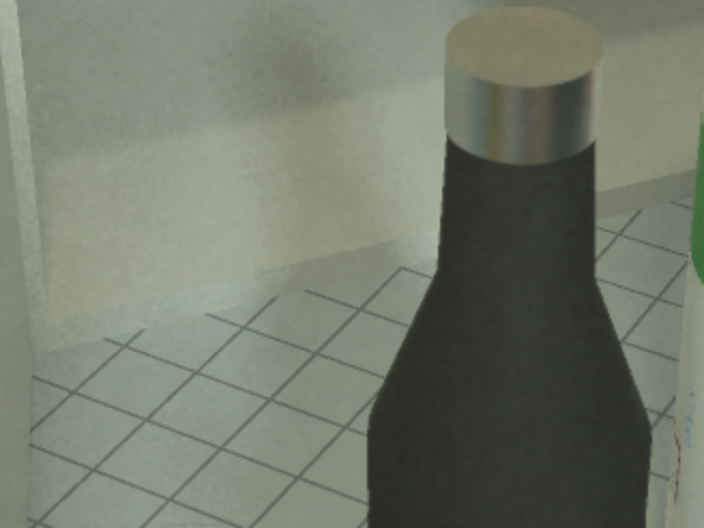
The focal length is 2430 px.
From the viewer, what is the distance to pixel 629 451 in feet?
1.622

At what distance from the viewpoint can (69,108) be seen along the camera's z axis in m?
0.856

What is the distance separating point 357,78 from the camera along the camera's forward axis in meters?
0.872

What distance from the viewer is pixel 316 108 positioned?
2.807ft

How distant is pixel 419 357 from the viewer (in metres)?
0.489

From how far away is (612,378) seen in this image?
1.603 ft
